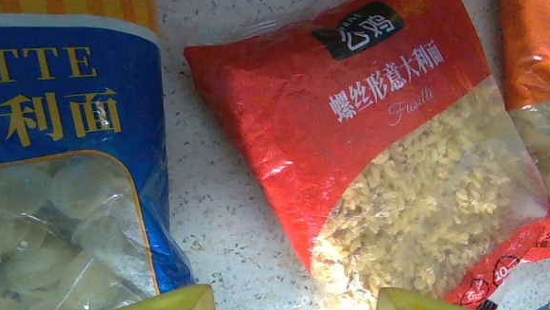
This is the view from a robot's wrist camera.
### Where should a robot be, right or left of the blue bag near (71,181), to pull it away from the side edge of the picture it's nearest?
Right

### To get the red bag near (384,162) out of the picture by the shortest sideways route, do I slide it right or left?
Right

